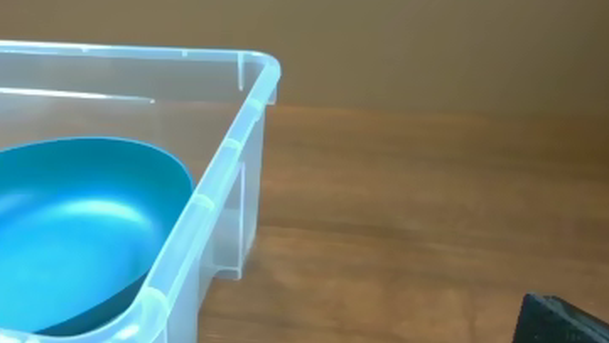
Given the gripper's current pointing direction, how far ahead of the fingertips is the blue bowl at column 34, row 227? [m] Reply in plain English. The fingertips would draw level with the blue bowl at column 34, row 227 after a forward move of 0.242m.
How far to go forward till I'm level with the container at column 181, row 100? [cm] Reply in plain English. Along the gripper's pointing direction, the container at column 181, row 100 lies ahead of the fingertips by 30.5cm.
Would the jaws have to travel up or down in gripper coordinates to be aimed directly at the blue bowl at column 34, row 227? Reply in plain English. For pointing at the blue bowl at column 34, row 227, the required vertical shift in the gripper's frame is down.
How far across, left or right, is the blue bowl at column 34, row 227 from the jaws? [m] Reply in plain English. The off-center distance of the blue bowl at column 34, row 227 from the gripper centerline is 0.165m left.
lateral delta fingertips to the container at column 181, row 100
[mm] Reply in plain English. The sideways correction needed to align the end effector with the container at column 181, row 100 is 67mm left.
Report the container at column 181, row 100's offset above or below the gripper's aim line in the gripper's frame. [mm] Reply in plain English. The gripper's vertical error to the container at column 181, row 100, expressed in its own frame, is 87mm down.
